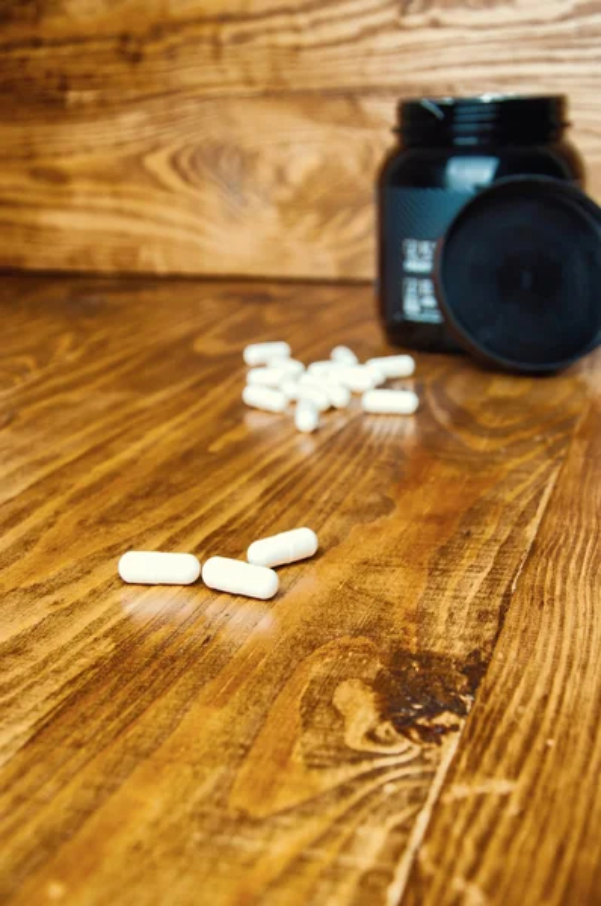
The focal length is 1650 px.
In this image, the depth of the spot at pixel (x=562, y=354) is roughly 24 in.
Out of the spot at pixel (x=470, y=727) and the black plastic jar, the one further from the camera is the black plastic jar.
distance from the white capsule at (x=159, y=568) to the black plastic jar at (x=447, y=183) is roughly 9 in
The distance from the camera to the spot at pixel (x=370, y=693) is 16 in.
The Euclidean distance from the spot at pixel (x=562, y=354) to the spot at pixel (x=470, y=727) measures 9 in.
